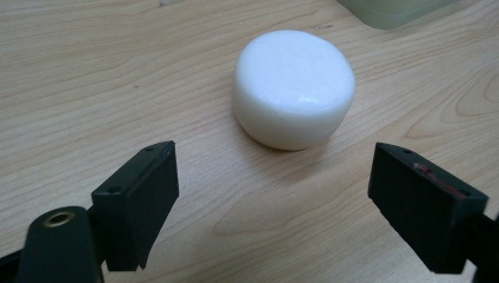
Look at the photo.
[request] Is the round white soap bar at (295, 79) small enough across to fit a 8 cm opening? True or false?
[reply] true
